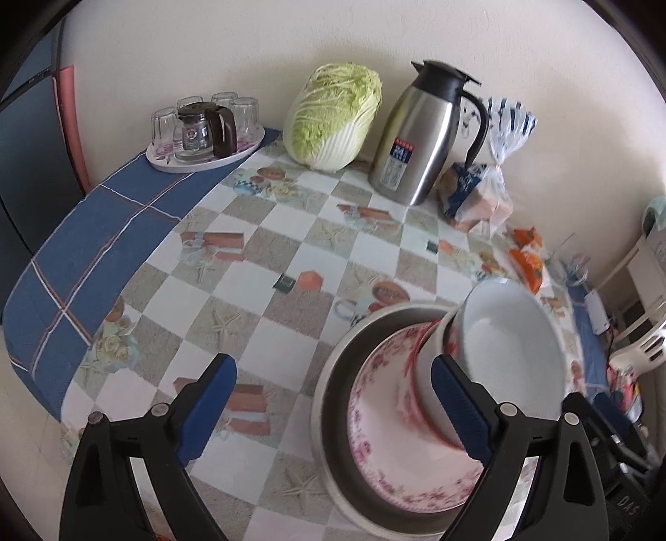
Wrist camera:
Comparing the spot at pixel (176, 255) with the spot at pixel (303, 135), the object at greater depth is the spot at pixel (303, 135).
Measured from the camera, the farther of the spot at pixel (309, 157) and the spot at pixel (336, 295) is the spot at pixel (309, 157).
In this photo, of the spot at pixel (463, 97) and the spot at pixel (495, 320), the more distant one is the spot at pixel (463, 97).
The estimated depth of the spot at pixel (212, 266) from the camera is 29 cm.
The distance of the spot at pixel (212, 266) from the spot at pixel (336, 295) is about 16 cm.
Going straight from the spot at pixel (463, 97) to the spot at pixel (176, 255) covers 48 cm.
